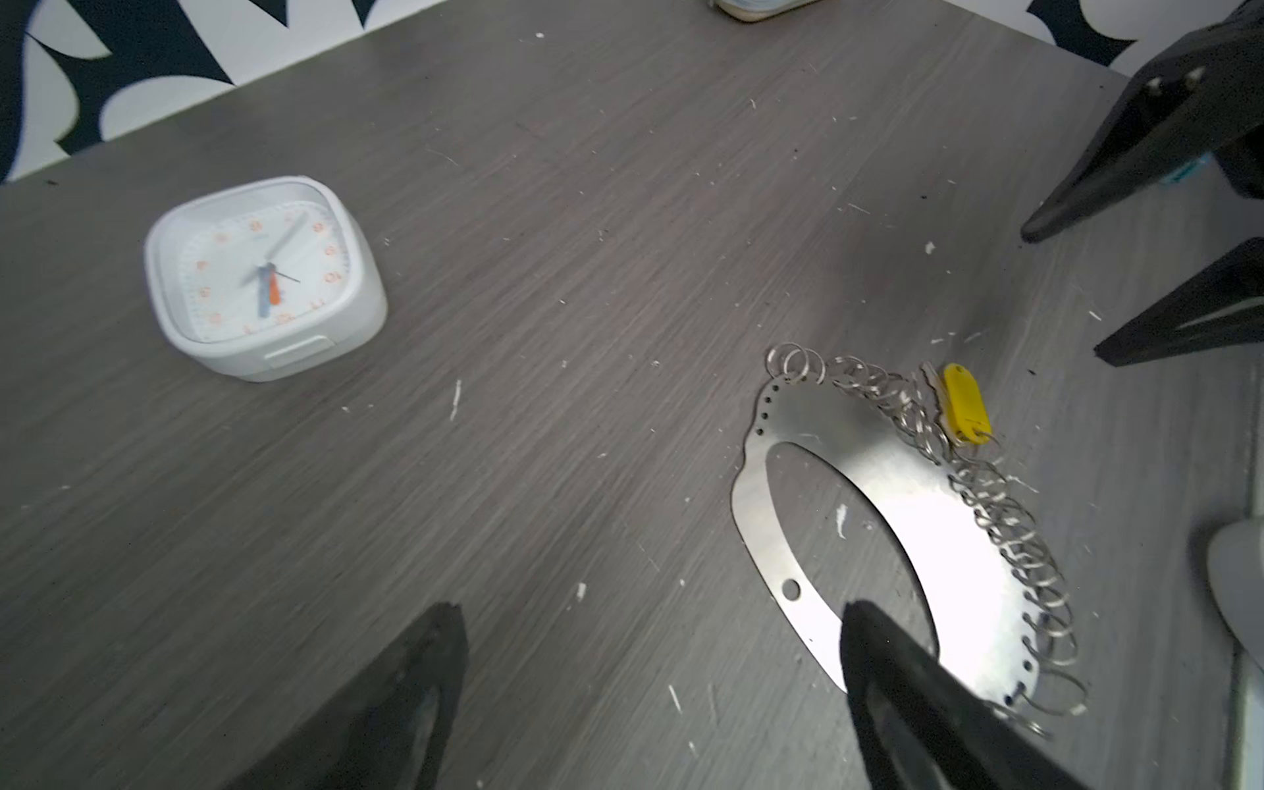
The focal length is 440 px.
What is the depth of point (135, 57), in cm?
33.0
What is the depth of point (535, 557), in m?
0.210
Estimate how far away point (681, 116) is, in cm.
37.7
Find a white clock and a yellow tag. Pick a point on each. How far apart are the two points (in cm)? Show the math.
White clock: at (261, 272), depth: about 23.0 cm
Yellow tag: at (968, 415), depth: about 25.8 cm
Difference across the image: about 39.6 cm
Depth difference = 25.8 - 23.0 = 2.8 cm
Straight-line distance = sqrt(difference across the image^2 + depth difference^2) = sqrt(39.6^2 + 2.8^2) = 39.7 cm
